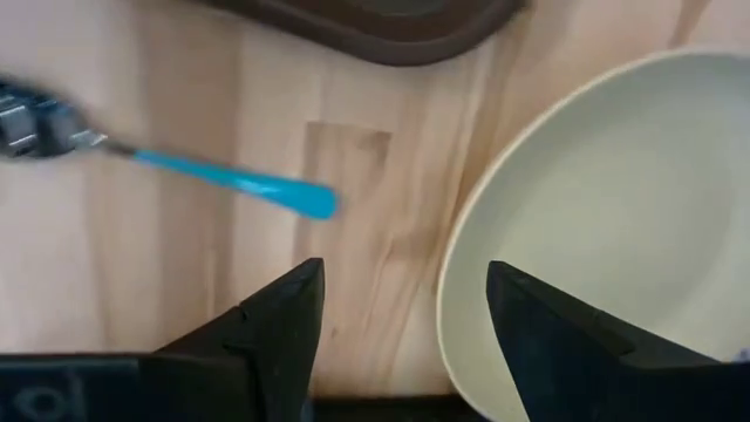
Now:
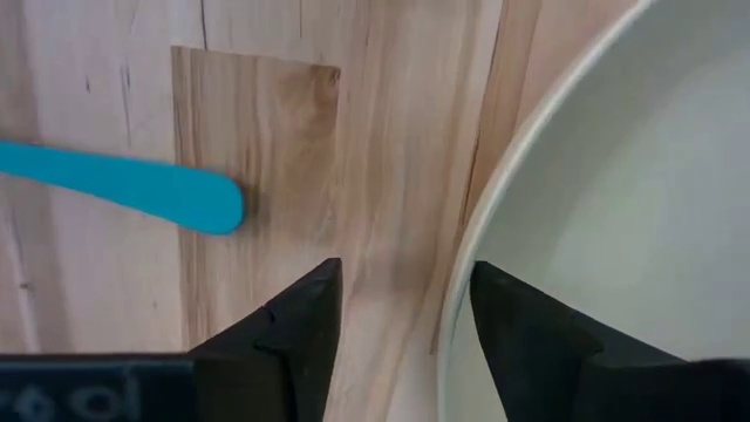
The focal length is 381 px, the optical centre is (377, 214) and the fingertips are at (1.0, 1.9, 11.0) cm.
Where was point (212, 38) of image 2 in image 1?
[328, 117]
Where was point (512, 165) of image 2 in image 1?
[479, 191]
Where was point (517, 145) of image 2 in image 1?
[485, 179]
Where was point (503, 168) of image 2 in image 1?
[474, 192]
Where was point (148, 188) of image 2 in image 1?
[287, 193]
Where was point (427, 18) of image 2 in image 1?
[440, 108]
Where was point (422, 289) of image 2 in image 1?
[428, 257]
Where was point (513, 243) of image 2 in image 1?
[482, 231]
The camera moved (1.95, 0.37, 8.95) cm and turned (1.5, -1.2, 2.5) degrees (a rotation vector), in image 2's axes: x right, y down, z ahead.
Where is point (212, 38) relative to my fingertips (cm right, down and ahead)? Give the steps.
Match in image 1: (328, 117)
Lens distortion: small
With the camera's turn undone = (328, 117) rotated by (-1.5, 1.2, -2.5) degrees = (332, 130)
Disparity in x = 332 - 212 = 120 px
Pixels from centre = 332 - 377 = -45 px
Depth = (focal length × move right - pixels from centre × move ahead) / disparity = (381 × 1.95 - (-45) × 8.95) / 120 = (742.95 - (-402.75)) / 120 = 1145.7 / 120 = 9.5 cm
Right of the camera = (x - centre x) × depth / focal length = (212 - 377) × 9.5 / 381 = -4.1 cm
Down from the camera = (y - centre y) × depth / focal length = (38 - 214) × 9.5 / 381 = -4.4 cm
From the fingertips = (right, down, depth) - fingertips = (-4.1, -4.4, 9.5) - (1.0, 1.9, 11.0) = (-5.1, -6.3, -1.5) cm
Between the fingers? no
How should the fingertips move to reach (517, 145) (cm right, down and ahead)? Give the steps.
Match in image 1: (485, 179)
Lens distortion: small
With the camera's turn undone = (485, 179) rotated by (-1.5, 1.2, -2.5) degrees = (492, 184)
Disparity in y = 184 - 145 = 39 px
Pixels from centre = 184 - 214 = -30 px
Depth = (focal length × move down - pixels from centre × move ahead) / disparity = (381 × 0.37 - (-30) × 8.95) / 39 = (140.97 - (-268.5)) / 39 = 409.47 / 39 = 10.5 cm
Right of the camera = (x - centre x) × depth / focal length = (517 - 377) × 10.5 / 381 = 3.9 cm
Down from the camera = (y - centre y) × depth / focal length = (145 - 214) × 10.5 / 381 = -1.9 cm
From the fingertips = (right, down, depth) - fingertips = (3.9, -1.9, 10.5) - (1.0, 1.9, 11.0) = (2.9, -3.8, -0.5) cm
Between the fingers? no
